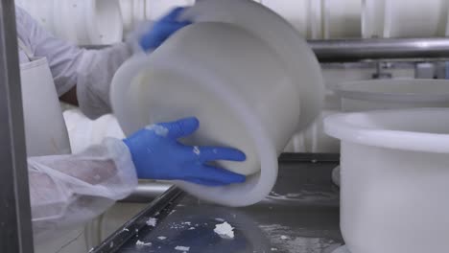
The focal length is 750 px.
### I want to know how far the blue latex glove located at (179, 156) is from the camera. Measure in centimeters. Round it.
113 cm.

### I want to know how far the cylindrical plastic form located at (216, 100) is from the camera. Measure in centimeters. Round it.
112 cm.

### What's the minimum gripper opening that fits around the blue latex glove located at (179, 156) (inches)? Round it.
The blue latex glove located at (179, 156): about 4 in.

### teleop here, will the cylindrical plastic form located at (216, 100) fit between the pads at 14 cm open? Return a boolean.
false

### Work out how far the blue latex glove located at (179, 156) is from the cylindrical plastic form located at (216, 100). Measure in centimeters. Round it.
I get 10 cm.

